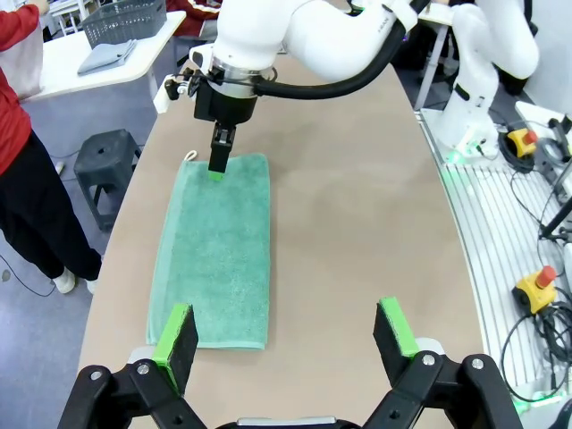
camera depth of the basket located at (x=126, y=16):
0.91 metres
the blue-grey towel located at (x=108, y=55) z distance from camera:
0.86 metres
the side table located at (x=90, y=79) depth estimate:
0.83 metres
